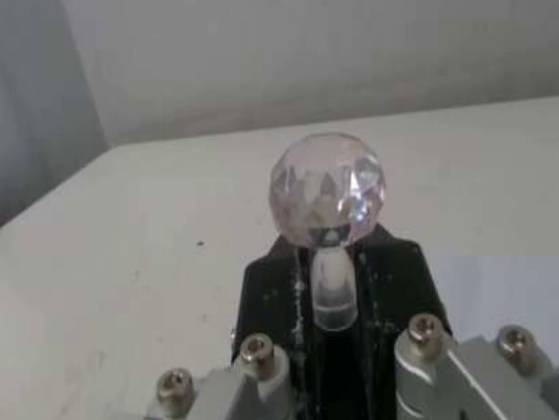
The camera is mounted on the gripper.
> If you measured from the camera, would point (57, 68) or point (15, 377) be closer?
The nearer one is point (15, 377).
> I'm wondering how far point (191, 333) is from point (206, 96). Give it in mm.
Straight line: 322mm.
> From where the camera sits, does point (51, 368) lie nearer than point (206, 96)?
yes
